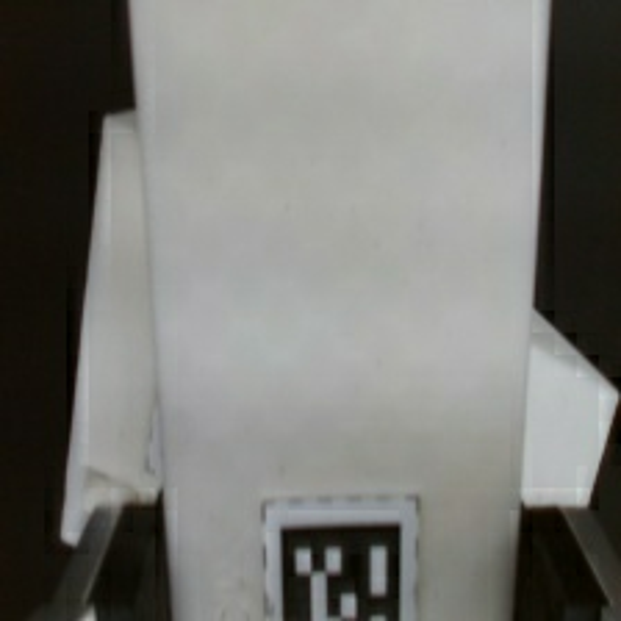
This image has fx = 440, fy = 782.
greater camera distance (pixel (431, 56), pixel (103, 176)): Pixel (103, 176).
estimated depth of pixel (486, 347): 2.6 in.
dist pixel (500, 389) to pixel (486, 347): 0.2 in.
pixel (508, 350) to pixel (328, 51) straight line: 1.5 in.
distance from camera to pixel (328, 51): 2.4 in.
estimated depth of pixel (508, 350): 2.6 in.
